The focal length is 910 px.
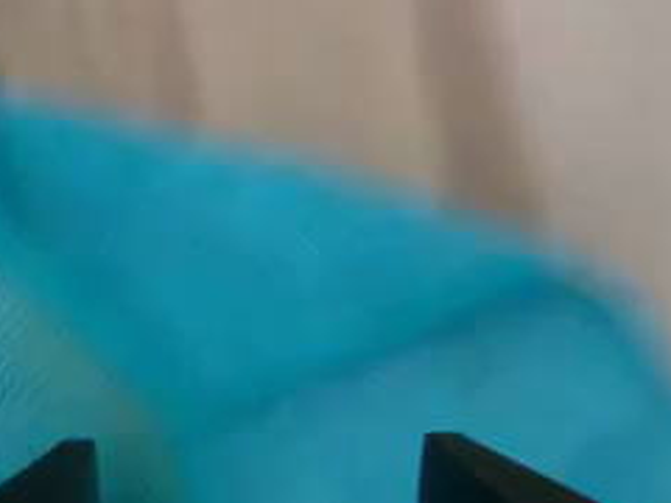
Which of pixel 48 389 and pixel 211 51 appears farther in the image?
pixel 211 51

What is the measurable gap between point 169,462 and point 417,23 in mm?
94

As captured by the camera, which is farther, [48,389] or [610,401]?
[610,401]

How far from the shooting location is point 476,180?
0.178m

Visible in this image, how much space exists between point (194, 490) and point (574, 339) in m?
0.075

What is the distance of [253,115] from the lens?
171 millimetres

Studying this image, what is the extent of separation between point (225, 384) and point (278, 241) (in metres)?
0.028

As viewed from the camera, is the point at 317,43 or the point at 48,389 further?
the point at 317,43

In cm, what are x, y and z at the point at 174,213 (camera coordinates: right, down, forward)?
(-3.0, -0.7, 16.4)

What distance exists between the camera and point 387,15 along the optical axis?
0.584 ft

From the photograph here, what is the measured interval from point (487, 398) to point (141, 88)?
86 mm

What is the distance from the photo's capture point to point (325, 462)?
0.163 meters

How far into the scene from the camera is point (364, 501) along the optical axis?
0.164 meters

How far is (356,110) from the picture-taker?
6.90 inches

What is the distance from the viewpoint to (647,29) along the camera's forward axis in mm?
187

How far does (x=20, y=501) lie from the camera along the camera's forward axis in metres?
0.079

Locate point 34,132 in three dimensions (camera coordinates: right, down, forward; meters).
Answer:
(-0.055, -0.022, 0.161)

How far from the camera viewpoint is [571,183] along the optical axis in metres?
0.182

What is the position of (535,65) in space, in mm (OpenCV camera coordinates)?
(36, -34, 182)
